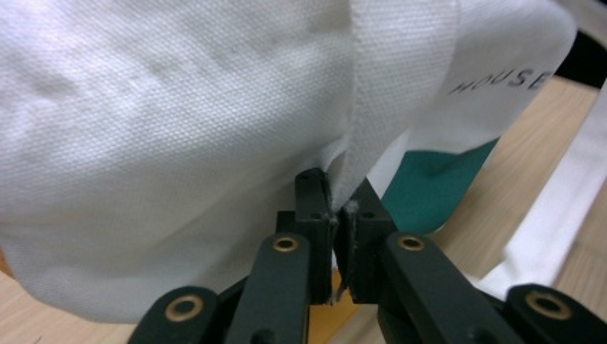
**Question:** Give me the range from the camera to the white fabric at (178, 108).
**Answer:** 75mm

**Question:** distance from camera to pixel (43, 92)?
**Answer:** 71mm

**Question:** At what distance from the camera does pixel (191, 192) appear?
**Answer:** 87mm

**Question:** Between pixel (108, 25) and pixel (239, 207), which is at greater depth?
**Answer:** pixel (239, 207)

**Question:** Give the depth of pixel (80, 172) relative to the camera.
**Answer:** 72mm

